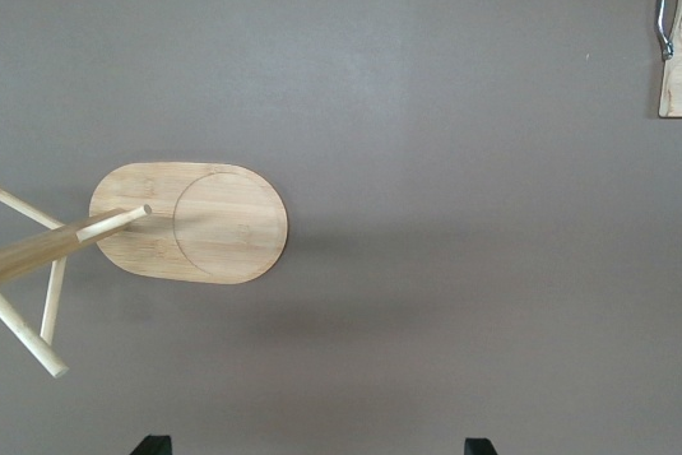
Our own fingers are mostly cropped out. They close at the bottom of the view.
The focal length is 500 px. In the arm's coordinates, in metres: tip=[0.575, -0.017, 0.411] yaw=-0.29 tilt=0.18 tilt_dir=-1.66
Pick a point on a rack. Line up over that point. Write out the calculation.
Rack: pixel (195, 219)
Where the gripper would land: (328, 216)
Gap right in the picture ≈ -0.150 m
Gap up in the picture ≈ 0.001 m
Picture right, in the arm's axes = (cos(yaw), sin(yaw)) = (cos(-0.29), sin(-0.29)) = (0.958, -0.286)
Picture up, in the arm's axes = (-sin(yaw), cos(yaw)) = (0.286, 0.958)
Move = gap right × picture right + gap up × picture up = -0.150 × (0.958, -0.286) + 0.001 × (0.286, 0.958) = (-0.143, 0.044) m
Goal = tip + move = (0.575, -0.017) + (-0.143, 0.044) = (0.432, 0.027) m
Distance to move = √((-0.143)² + 0.044²) = 0.150 m
Lined up before the move (within 0.02 m)? 0.150 ≥ 0.02, so no
